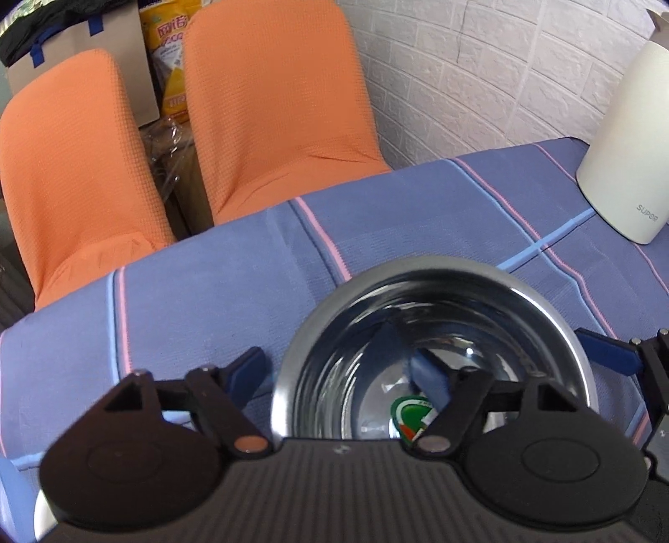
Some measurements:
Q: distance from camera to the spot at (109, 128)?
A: It's about 36.9 cm away.
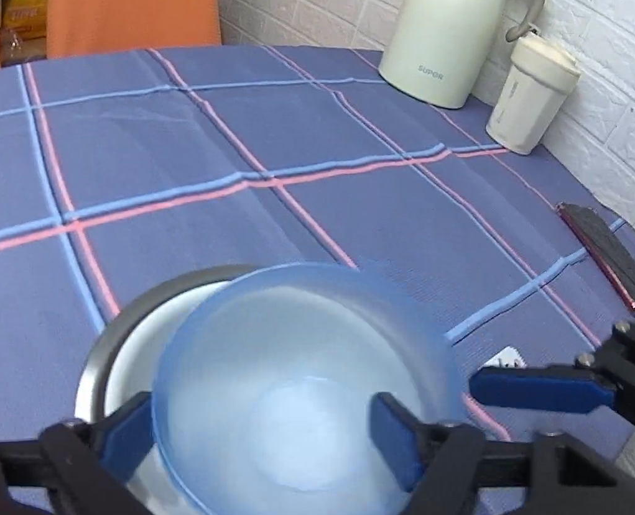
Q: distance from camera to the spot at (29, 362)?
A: It's about 17.9 cm away.
